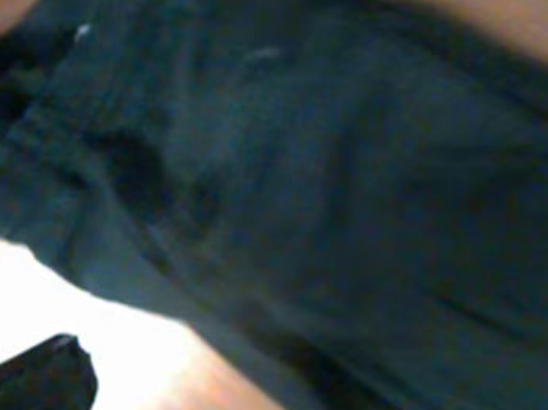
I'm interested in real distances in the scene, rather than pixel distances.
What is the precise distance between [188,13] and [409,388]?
0.255 m

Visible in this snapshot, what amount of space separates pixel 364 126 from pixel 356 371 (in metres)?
0.133

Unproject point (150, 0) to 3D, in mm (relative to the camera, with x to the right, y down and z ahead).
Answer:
(-78, -131, 330)

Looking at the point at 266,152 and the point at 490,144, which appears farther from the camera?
the point at 266,152

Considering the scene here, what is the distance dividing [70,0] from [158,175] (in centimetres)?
17.8

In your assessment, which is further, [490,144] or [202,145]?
[202,145]

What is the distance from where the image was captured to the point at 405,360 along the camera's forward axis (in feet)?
0.871

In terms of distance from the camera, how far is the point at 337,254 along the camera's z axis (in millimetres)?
279

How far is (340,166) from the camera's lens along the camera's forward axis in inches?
11.06

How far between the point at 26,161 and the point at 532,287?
30.3 cm

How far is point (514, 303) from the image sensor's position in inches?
9.74

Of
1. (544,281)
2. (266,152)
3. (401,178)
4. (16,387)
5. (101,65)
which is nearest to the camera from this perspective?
(16,387)

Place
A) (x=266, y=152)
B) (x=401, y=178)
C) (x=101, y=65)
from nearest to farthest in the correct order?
(x=401, y=178) → (x=266, y=152) → (x=101, y=65)

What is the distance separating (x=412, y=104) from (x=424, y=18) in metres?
0.059

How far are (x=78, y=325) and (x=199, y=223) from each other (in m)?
0.167

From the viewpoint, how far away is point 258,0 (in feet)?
0.980

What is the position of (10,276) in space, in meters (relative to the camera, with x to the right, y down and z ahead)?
(-0.211, 0.057, 0.440)

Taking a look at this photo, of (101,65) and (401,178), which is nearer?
(401,178)

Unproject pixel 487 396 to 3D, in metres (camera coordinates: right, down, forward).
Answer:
(0.105, 0.094, 0.247)

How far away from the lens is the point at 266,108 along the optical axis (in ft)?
0.966

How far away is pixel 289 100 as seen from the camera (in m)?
0.290

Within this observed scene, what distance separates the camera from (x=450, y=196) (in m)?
0.265

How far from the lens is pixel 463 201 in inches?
10.35
